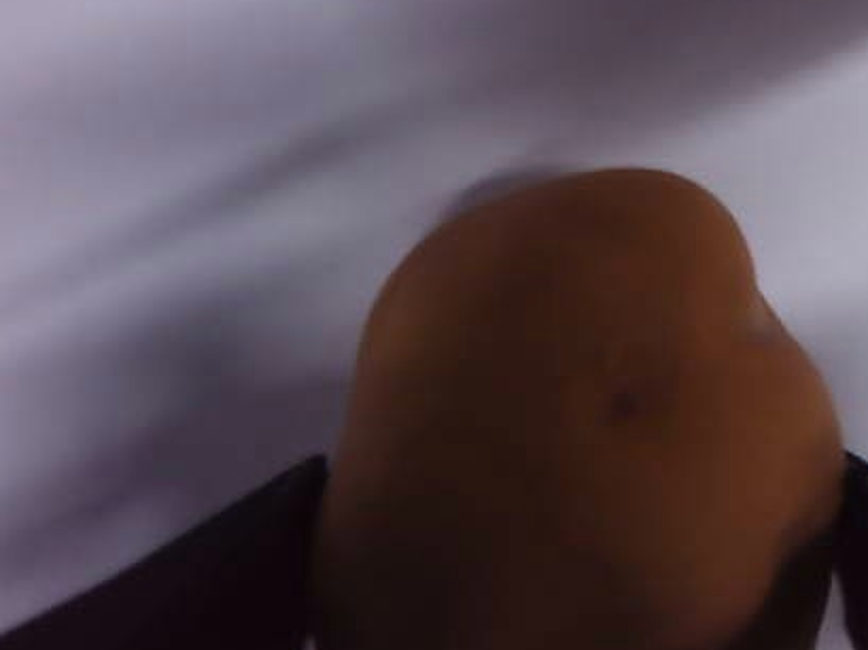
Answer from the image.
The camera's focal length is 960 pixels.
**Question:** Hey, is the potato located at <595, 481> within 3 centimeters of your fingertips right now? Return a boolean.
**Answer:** false

